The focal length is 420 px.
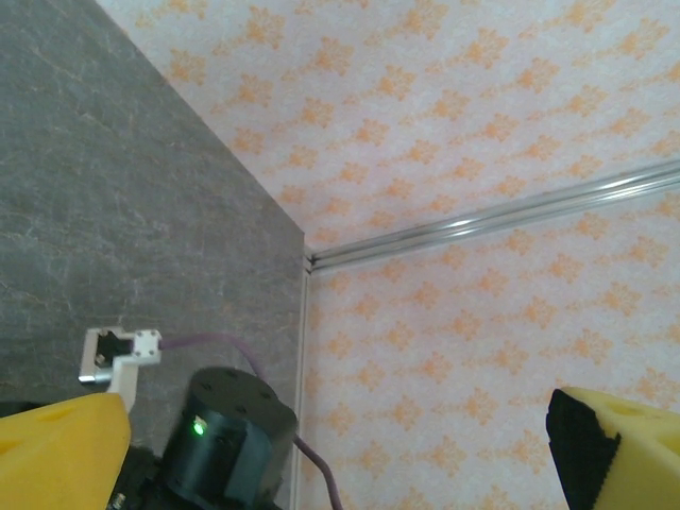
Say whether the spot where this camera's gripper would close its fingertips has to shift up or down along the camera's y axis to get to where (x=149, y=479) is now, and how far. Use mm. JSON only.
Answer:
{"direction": "down", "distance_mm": 106}

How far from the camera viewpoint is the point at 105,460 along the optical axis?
0.274 ft

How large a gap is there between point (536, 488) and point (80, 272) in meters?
0.649

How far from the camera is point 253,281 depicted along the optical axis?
665mm

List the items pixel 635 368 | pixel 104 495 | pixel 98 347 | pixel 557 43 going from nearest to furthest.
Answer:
1. pixel 104 495
2. pixel 98 347
3. pixel 557 43
4. pixel 635 368

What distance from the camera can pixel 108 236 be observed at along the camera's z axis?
0.433 m

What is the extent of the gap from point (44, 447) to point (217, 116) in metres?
0.637

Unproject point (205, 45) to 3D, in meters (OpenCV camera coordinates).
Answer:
(-0.170, -0.277, 0.546)

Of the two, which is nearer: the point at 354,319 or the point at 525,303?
the point at 525,303

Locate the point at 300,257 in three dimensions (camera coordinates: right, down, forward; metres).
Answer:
(-0.070, 0.003, 0.843)

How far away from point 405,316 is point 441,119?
373 millimetres

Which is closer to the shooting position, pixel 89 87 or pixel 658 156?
pixel 89 87

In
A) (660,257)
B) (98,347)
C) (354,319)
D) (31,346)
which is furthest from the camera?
(354,319)

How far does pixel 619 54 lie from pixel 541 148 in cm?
16.9

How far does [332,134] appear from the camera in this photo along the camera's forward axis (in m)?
0.675

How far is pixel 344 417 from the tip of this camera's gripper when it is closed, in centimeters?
72.5

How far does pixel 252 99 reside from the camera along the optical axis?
0.617 metres

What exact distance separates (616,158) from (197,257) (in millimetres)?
712

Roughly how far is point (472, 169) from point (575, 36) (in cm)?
25.0

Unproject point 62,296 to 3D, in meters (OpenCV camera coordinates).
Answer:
(-0.245, 0.037, 0.372)

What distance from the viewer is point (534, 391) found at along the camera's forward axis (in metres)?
0.657

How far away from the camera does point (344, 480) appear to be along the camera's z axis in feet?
2.329

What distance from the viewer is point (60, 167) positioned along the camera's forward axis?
0.398 metres

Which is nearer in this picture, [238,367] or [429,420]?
[238,367]

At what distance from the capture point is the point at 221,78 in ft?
1.926

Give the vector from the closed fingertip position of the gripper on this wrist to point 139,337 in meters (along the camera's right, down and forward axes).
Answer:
(-0.138, 0.022, 0.197)

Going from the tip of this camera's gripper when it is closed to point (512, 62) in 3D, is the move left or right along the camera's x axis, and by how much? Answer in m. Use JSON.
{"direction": "right", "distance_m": 0.243}
